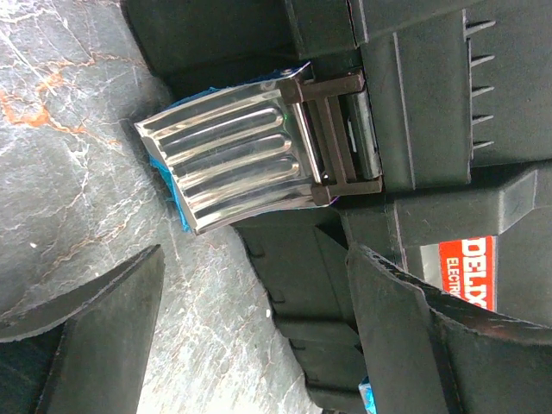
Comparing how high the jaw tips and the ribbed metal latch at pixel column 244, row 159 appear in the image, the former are lower.
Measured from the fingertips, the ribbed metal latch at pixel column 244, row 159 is 1.7 in away.
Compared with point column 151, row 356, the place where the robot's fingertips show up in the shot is higher.
